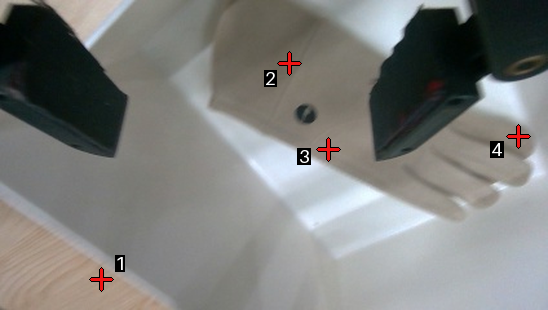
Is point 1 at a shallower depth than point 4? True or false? false
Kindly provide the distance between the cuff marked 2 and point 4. 17.7 centimeters
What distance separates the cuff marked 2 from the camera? 18.6 centimeters
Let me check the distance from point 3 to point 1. 35.4 centimeters
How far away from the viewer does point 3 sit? 20.8 centimeters
